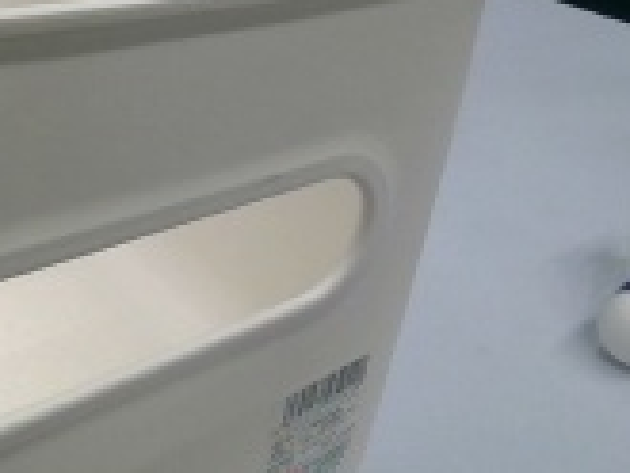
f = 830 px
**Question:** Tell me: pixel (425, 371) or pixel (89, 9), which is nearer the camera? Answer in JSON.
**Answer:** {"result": "pixel (89, 9)"}

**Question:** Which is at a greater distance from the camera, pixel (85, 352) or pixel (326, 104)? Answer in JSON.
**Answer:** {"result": "pixel (85, 352)"}

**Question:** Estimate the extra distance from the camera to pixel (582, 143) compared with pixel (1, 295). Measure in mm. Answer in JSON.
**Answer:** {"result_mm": 193}

